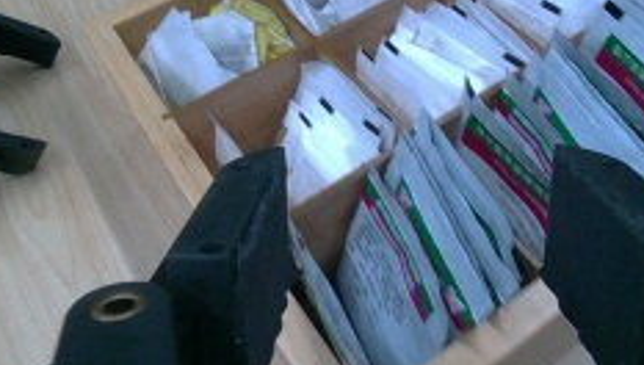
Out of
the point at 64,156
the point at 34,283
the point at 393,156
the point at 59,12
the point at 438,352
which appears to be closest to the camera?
the point at 438,352

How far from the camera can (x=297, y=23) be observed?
10.50 inches

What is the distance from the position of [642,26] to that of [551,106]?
0.051 m

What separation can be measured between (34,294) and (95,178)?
6.6 centimetres

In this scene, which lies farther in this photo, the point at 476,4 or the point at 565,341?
the point at 476,4

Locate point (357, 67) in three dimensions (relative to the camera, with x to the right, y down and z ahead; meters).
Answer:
(0.016, -0.049, 0.255)

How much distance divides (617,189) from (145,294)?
0.064 meters

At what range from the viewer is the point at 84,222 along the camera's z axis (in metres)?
0.313

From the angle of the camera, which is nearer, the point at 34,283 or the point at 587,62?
the point at 587,62

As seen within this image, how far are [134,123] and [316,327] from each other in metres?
0.207

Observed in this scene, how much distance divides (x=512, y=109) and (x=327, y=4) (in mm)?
123

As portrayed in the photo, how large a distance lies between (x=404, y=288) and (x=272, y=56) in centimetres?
13.2

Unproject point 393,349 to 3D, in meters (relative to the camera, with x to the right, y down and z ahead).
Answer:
(0.024, 0.054, 0.196)

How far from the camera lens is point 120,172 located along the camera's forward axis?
0.328 meters

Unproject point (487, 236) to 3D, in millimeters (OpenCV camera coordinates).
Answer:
(50, 16, 177)

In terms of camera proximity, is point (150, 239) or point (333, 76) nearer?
point (333, 76)

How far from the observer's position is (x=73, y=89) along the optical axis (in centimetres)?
37.1

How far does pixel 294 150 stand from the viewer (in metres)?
0.254

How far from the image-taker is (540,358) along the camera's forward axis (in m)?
0.210

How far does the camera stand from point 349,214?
0.742 feet

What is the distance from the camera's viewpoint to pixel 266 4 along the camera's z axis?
284 millimetres

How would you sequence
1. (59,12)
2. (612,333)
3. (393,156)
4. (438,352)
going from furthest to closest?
(59,12) > (393,156) > (438,352) > (612,333)

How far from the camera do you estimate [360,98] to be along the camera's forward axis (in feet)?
0.793
